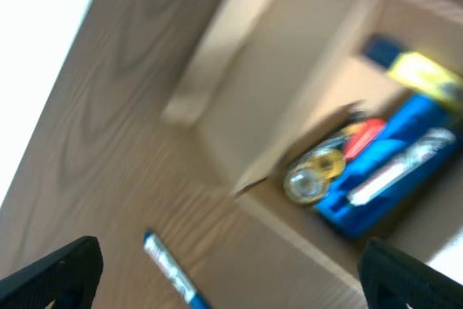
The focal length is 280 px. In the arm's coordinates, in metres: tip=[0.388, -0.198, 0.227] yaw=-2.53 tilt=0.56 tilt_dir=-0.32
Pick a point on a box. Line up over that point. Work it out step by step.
Box: pixel (282, 96)
Spot straight below the gripper: (296, 183)
Gap right in the picture ≈ -0.005 m
Gap up in the picture ≈ 0.077 m
Picture right, in the arm's axes = (cos(yaw), sin(yaw)) = (cos(-2.53), sin(-2.53)) = (-0.819, -0.574)
Picture up, in the arm's axes = (-sin(yaw), cos(yaw)) = (0.574, -0.819)
Move = gap right × picture right + gap up × picture up = -0.005 × (-0.819, -0.574) + 0.077 × (0.574, -0.819) = (0.048, -0.060) m
New position = tip + move = (0.388, -0.198) + (0.048, -0.060) = (0.436, -0.258) m
Distance to move = √(0.048² + (-0.060)²) = 0.077 m
Already lined up (within 0.02 m)? 0.077 ≥ 0.02, so no
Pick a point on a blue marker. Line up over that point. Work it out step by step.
Blue marker: pixel (154, 248)
Spot straight below the gripper: (296, 183)
Gap right in the picture ≈ -0.184 m
Gap up in the picture ≈ -0.098 m
Picture right, in the arm's axes = (cos(yaw), sin(yaw)) = (cos(-2.53), sin(-2.53)) = (-0.819, -0.574)
Picture up, in the arm's axes = (-sin(yaw), cos(yaw)) = (0.574, -0.819)
Move = gap right × picture right + gap up × picture up = -0.184 × (-0.819, -0.574) + (-0.098) × (0.574, -0.819) = (0.094, 0.186) m
New position = tip + move = (0.388, -0.198) + (0.094, 0.186) = (0.482, -0.012) m
Distance to move = √(0.094² + 0.186²) = 0.208 m
Already lined up (within 0.02 m)? 0.208 ≥ 0.02, so no
